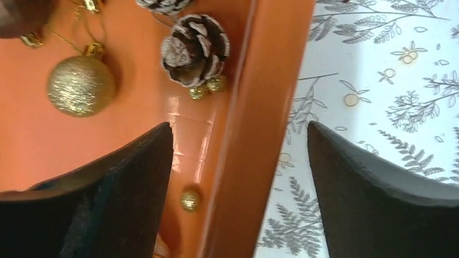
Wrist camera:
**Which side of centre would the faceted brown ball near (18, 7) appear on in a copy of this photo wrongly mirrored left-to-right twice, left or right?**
left

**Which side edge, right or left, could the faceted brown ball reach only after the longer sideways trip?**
right

